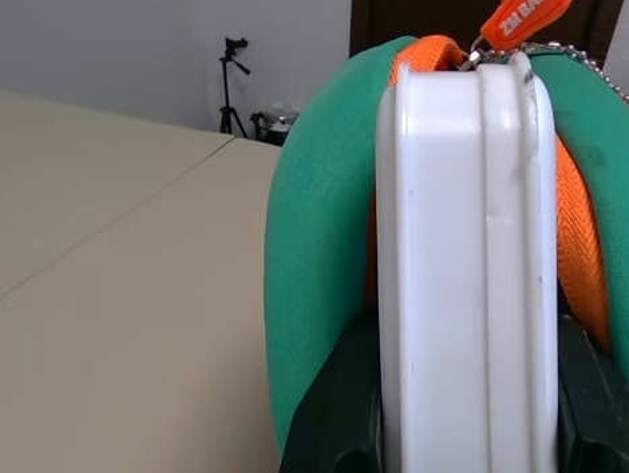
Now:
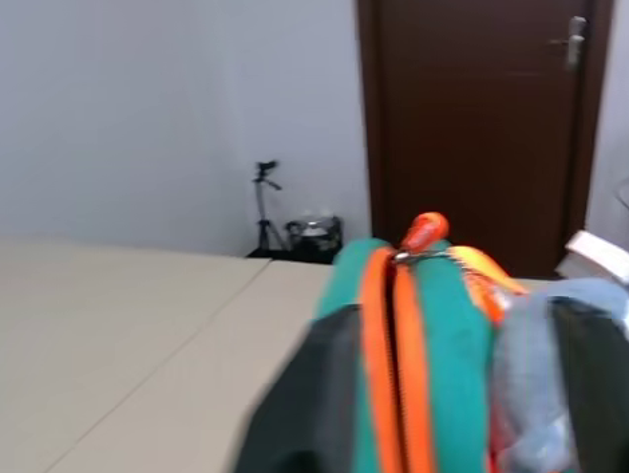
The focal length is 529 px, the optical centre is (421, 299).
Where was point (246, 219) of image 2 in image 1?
[208, 104]
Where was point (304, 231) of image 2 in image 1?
[272, 125]
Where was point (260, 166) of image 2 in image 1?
[228, 44]
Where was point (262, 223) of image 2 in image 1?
[226, 110]
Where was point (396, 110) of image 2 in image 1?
out of view
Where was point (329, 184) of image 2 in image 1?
[306, 76]
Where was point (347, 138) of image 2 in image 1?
[331, 25]
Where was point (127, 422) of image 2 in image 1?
[24, 308]
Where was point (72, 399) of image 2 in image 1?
out of view
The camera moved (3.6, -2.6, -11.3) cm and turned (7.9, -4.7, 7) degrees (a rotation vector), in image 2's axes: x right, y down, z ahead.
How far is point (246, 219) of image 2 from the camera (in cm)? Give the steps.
In image 1: (208, 104)
Lens distortion: small
Without the rotation = (208, 104) rotated by (-7.9, 4.7, -7) degrees = (247, 210)
Shift in y = 210 - 219 = -9 px, too small to triangulate
Depth by eye ≈ 243.8 cm
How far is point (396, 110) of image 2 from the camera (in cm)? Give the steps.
In image 1: out of view, so can't triangulate
Depth by eye ≈ 204.1 cm
